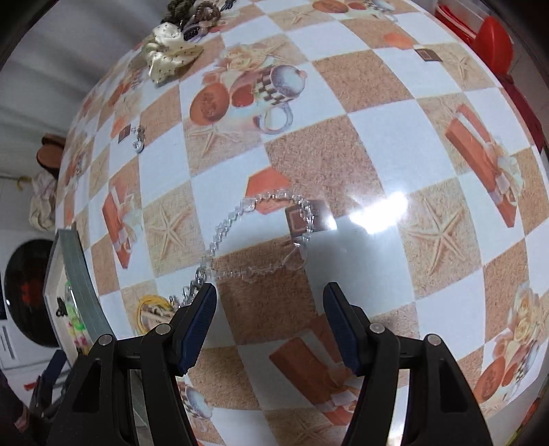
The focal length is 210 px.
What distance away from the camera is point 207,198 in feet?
0.499

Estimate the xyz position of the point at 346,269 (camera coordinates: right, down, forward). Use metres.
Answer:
(0.047, 0.022, 0.121)

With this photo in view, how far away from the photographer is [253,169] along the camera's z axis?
0.466ft

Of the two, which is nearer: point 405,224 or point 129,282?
point 405,224

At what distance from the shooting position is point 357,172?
12.2 cm

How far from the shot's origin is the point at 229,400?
0.139 metres

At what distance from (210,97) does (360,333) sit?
207 millimetres

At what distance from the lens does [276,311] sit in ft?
0.434

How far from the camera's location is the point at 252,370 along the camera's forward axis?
135 mm

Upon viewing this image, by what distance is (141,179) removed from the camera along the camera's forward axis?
0.178m

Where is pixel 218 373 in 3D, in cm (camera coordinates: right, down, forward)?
(-4.1, 11.4, 14.3)

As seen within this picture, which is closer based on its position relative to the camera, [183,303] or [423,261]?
[423,261]

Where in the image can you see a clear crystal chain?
(261,237)

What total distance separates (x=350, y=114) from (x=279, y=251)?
10.8 centimetres

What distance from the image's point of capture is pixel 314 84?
0.132m

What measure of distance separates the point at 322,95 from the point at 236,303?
0.541 feet

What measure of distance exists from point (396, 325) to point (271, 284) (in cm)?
8.8

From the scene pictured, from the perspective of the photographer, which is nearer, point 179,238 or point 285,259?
point 285,259
